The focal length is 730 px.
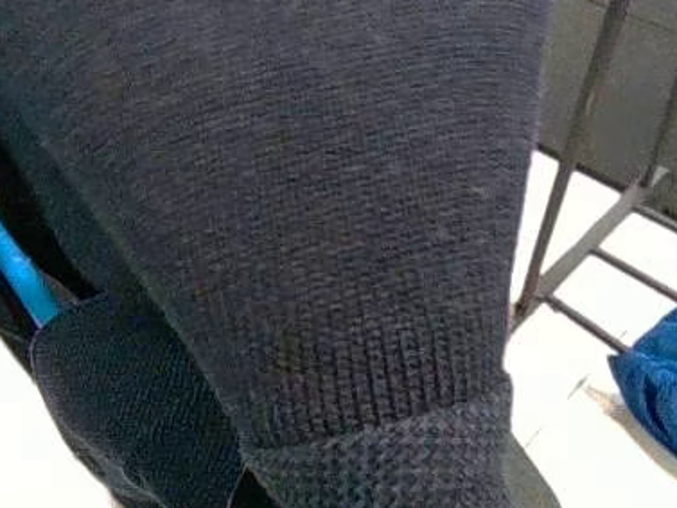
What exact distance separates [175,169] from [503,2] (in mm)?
34

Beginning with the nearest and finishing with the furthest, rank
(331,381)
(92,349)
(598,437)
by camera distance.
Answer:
(331,381)
(92,349)
(598,437)

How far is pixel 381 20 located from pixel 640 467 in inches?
37.13

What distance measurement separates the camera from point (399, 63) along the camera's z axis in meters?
0.064

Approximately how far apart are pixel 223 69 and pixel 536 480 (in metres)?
0.052

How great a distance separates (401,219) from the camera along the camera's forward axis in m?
0.062

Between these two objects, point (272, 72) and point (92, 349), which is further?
point (92, 349)

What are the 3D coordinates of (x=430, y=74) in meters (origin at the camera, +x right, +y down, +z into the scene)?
(0.008, -0.016, 0.064)

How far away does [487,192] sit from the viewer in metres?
0.065

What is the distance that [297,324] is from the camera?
2.41 inches

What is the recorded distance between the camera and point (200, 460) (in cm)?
10.8

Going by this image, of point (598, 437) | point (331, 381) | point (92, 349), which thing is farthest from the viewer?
point (598, 437)

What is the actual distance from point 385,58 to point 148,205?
25mm

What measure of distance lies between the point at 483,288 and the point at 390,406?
1.3 centimetres

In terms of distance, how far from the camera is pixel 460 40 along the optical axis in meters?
0.065

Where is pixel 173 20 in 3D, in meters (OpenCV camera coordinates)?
(-0.015, -0.021, 0.065)

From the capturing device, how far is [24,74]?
0.239 ft

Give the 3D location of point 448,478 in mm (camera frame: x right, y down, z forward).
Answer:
(9, 19, 61)

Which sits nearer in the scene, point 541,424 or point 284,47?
point 284,47

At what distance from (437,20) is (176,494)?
7.9 centimetres

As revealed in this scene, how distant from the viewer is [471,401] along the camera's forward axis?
6.4 centimetres

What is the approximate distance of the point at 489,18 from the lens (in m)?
0.066
